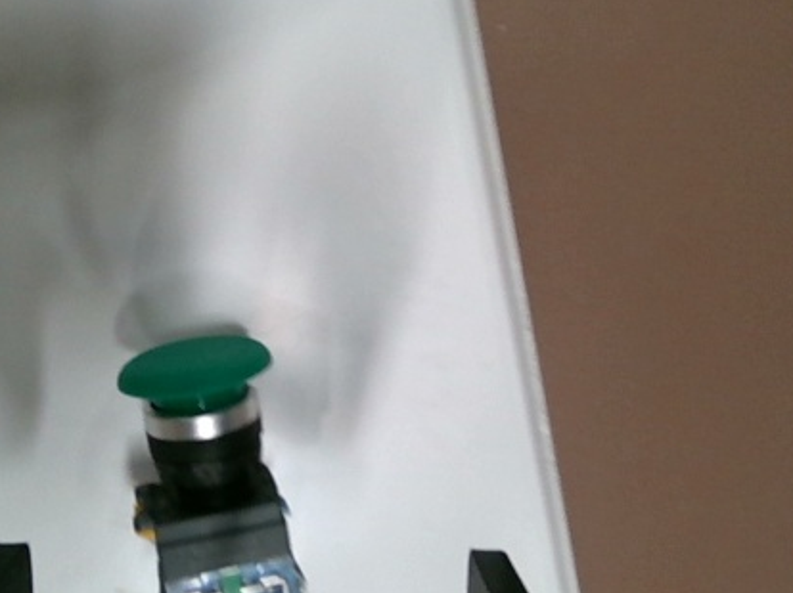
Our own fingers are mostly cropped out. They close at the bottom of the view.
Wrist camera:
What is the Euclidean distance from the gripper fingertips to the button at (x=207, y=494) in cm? 3 cm
